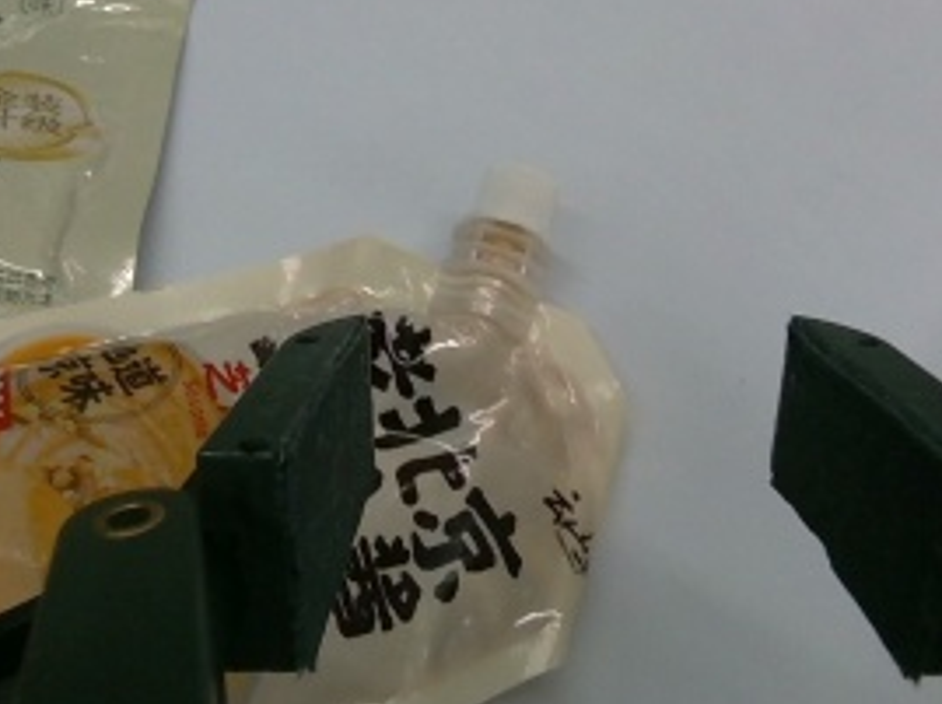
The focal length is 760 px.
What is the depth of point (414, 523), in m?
0.138
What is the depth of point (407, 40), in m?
0.215
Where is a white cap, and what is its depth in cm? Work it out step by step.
Pixel: (520, 190)
Endpoints: (486, 184), (555, 209)
Size in the image = √((555 − 486)² + (209 − 184)²) = 73 px
Real size ≈ 1.8 cm
Depth = focal length × real size / size in the image = 760 × 1.8 / 73 = 18.7 cm
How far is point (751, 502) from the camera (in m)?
0.154
